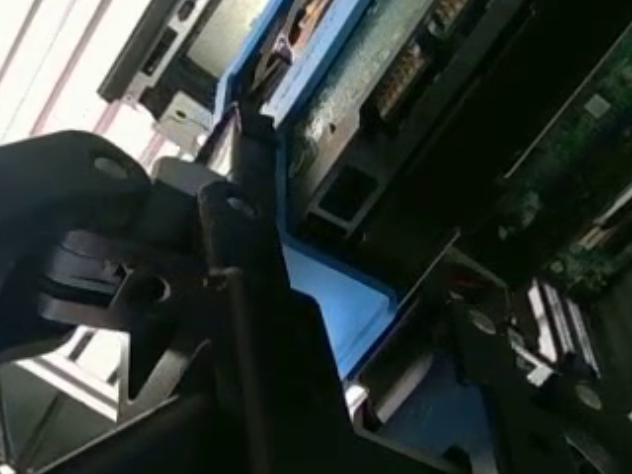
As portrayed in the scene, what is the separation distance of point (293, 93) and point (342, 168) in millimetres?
36

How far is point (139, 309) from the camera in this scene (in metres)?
0.107

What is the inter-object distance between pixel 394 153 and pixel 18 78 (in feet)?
1.644

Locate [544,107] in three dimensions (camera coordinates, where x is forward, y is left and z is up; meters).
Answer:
(0.122, -0.035, 0.020)

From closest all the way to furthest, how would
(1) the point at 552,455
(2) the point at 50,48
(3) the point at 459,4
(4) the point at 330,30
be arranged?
1. (1) the point at 552,455
2. (3) the point at 459,4
3. (4) the point at 330,30
4. (2) the point at 50,48

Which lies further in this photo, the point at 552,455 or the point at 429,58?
the point at 429,58

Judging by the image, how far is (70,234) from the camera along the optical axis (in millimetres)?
100

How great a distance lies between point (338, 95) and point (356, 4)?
0.064 ft

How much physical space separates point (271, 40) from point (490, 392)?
122mm

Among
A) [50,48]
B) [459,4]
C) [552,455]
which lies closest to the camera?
[552,455]

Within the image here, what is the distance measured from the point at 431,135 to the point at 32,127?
514 mm

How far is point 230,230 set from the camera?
10.9 centimetres

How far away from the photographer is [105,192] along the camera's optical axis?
0.338 feet

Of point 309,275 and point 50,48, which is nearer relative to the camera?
point 309,275

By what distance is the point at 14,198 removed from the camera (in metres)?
0.093

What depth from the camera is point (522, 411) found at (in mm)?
101

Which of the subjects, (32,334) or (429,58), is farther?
(429,58)

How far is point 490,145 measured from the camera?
12.5cm

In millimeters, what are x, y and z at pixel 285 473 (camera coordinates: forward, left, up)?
(72, 3, -22)

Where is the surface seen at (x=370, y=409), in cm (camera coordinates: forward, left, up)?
(12.8, -0.9, -2.8)

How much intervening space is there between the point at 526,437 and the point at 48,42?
522 mm

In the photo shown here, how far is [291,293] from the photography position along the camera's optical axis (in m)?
0.099

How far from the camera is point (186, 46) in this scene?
1.207 ft
